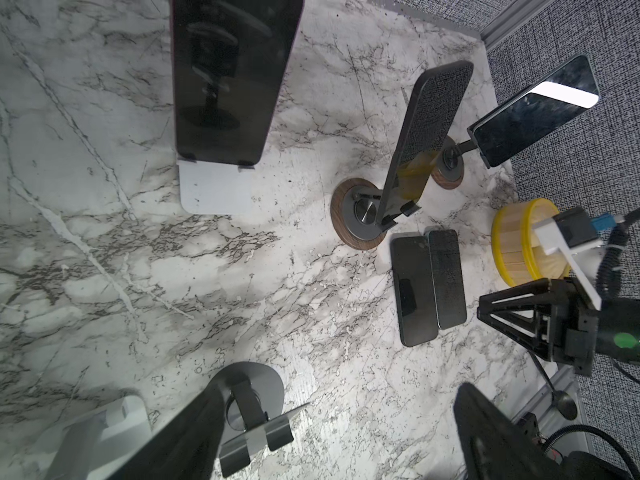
fingertips → the round stand located at column 352, row 211: 27.4 cm
